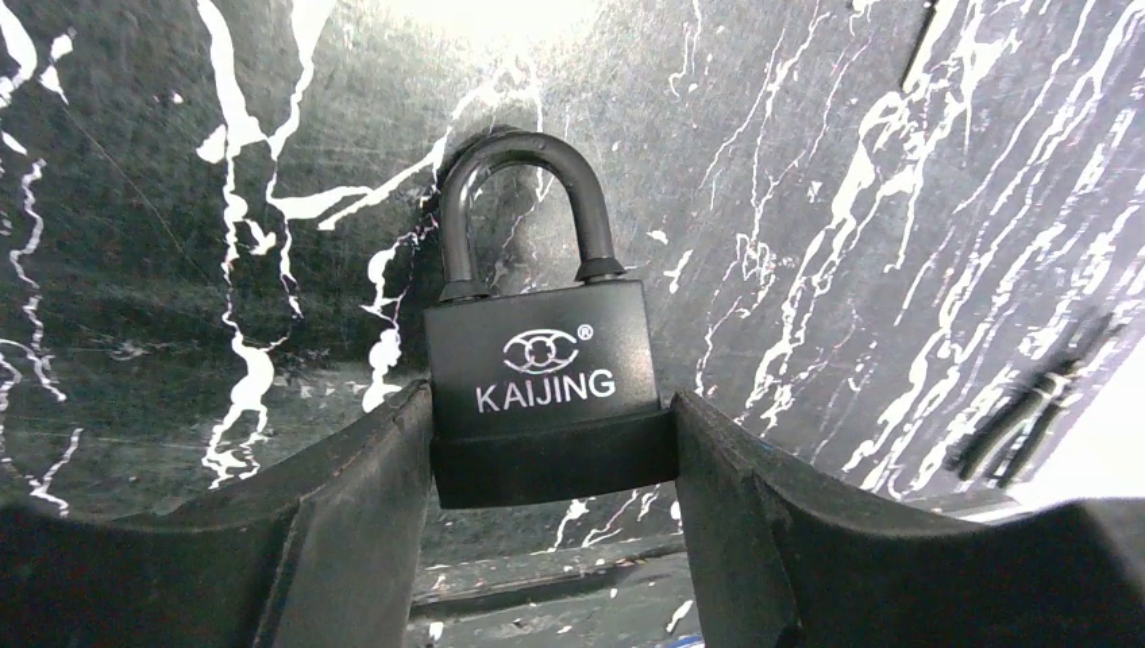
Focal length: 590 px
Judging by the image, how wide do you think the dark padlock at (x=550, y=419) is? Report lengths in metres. 0.049 m
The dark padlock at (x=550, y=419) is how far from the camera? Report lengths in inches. 5.2 in
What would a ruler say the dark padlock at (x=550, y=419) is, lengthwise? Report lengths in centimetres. 8.7 cm
